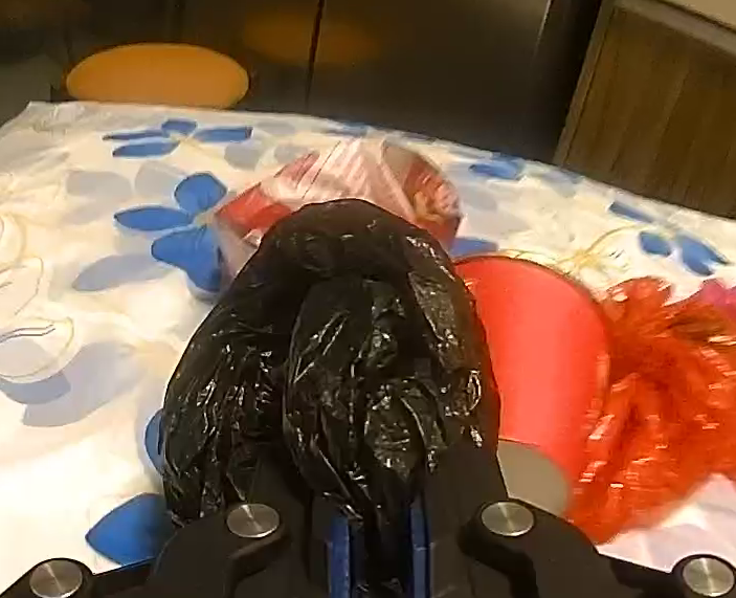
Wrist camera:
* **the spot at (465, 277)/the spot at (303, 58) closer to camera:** the spot at (465, 277)
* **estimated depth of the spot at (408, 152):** 28.5 centimetres
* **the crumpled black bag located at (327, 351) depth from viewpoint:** 11.4 centimetres
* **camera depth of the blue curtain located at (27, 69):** not visible
